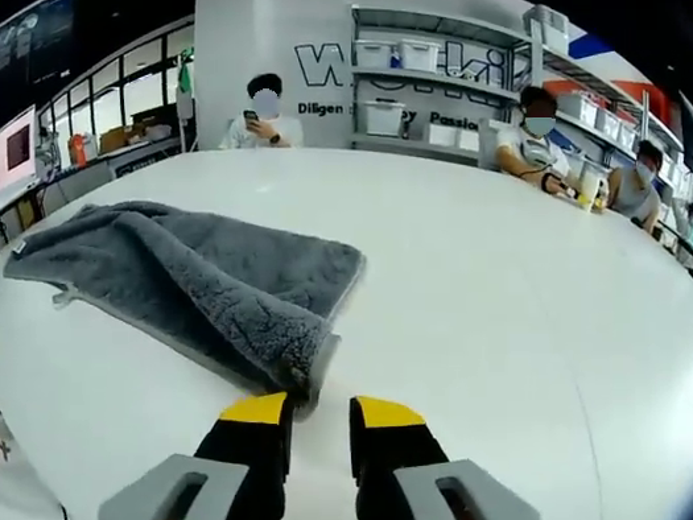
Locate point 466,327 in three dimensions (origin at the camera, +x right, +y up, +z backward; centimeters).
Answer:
(11.7, -6.5, -24.7)

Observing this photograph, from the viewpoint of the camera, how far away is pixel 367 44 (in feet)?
5.47

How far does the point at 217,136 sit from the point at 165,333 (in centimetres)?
279.8

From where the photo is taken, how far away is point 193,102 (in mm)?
2151

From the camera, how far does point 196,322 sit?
0.22 metres

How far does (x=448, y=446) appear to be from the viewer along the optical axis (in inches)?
5.79

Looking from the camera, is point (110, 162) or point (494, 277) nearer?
point (494, 277)

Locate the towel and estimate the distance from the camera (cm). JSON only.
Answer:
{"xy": [214, 281], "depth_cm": 18.5}

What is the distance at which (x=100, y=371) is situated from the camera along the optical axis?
15.9 cm

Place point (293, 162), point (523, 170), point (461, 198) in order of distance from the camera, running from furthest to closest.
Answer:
point (523, 170) → point (293, 162) → point (461, 198)

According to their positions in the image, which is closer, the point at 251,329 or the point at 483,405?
the point at 251,329

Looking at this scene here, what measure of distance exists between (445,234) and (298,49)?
8.809 feet

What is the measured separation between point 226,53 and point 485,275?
294.3 cm

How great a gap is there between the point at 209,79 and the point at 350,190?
103.97 inches

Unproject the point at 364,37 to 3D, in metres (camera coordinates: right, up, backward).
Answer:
(0.226, 2.077, -1.992)

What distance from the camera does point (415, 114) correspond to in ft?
7.74

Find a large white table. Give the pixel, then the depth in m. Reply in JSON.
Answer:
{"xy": [529, 306], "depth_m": 0.275}

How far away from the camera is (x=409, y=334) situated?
0.24 meters

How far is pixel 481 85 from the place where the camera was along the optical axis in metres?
1.66
